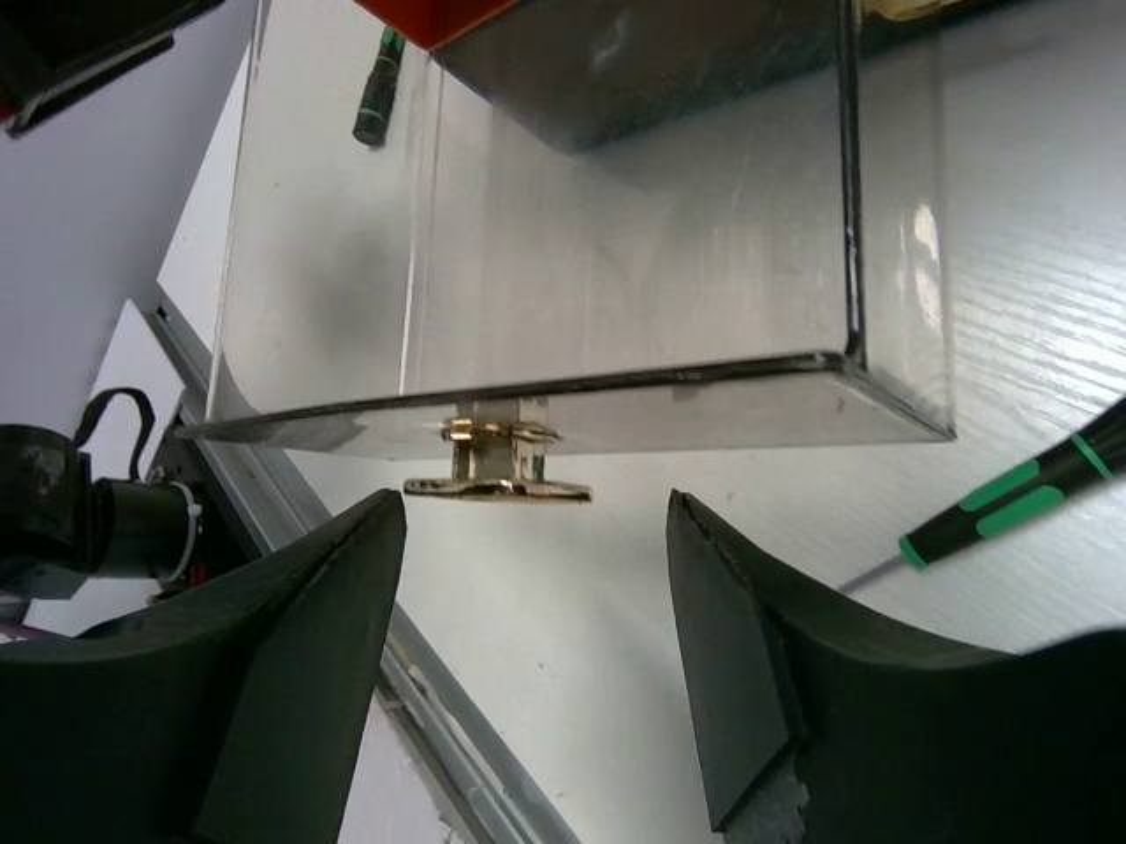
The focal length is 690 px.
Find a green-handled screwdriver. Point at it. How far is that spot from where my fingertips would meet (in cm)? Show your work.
Where the fingertips would meet: pixel (534, 509), depth ≈ 14.9 cm
Green-handled screwdriver: pixel (1088, 458), depth ≈ 16.2 cm
Forward = object depth - fingertip depth = 16.2 - 14.9 = 1.3 cm
Right of the fingertips ≈ 13.1 cm
Down from the fingertips ≈ -1.0 cm
Straight-line distance = √(forward² + right² + down²) = √(1.3² + 13.1² + (-1.0)²) = 13.2 cm
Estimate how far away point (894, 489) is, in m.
0.199
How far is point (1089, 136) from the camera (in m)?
0.182
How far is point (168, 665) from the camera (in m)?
0.062
